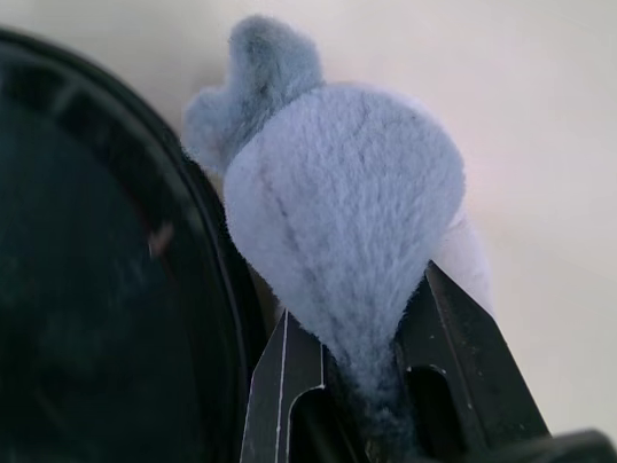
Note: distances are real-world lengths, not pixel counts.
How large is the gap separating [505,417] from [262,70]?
0.068m

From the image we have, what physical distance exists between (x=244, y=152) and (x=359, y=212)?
0.023 m

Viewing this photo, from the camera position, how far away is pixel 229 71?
87mm

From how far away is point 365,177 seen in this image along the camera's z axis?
6.6 cm

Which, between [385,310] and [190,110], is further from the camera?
[190,110]

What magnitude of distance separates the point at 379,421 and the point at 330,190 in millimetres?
34

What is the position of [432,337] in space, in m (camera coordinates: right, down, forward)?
(0.017, 0.015, 0.062)

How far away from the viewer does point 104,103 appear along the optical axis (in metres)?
0.120

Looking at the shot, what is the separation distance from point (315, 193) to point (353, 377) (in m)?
0.027

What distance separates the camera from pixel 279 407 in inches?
2.41

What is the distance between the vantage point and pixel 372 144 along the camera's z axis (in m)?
0.068

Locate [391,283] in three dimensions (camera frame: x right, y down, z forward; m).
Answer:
(0.012, 0.007, 0.064)

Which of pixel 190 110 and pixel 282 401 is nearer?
pixel 282 401

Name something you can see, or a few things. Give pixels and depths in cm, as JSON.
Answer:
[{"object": "small grey-blue fluffy charm", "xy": [346, 210], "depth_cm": 6.5}]

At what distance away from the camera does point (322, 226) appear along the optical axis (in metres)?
0.066

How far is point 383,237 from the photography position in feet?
0.212

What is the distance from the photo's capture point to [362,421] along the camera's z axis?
6.5 centimetres
